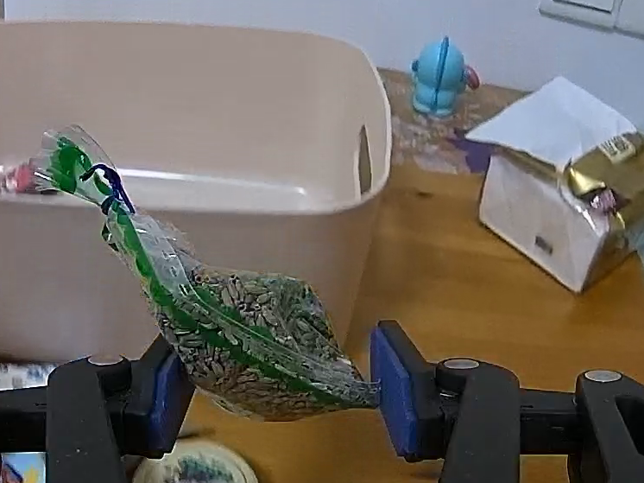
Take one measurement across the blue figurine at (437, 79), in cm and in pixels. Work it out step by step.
Physical span ≈ 5.1 cm
Opposite edges: (416, 59), (456, 98)
Apparent span = √((456 - 416)² + (98 - 59)²) = 56 px
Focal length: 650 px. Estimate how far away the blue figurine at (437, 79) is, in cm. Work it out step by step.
Depth = focal length × physical span / apparent span = 650 × 5.1 / 56 = 59.2 cm
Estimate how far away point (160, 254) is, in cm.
11.6
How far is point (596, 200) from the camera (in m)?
0.370
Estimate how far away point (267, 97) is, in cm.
42.7
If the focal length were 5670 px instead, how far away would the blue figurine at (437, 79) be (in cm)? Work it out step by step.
Depth = focal length × physical span / apparent span = 5670 × 5.1 / 56 = 516.4 cm
